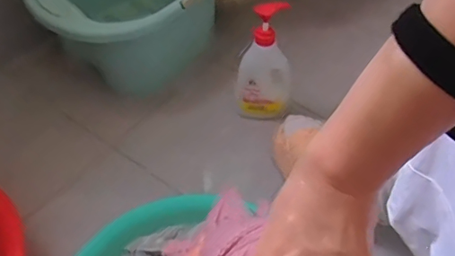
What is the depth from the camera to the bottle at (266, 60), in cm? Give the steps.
Edges: (263, 3), (263, 119)
Actual size across the view ≈ 21.2 cm
Size in pixels = 119 - 3 = 116 px
Focal length ≈ 520 px
Distance = focal length · actual size / size in pixels = 520 · 21.2 / 116 = 95.0 cm
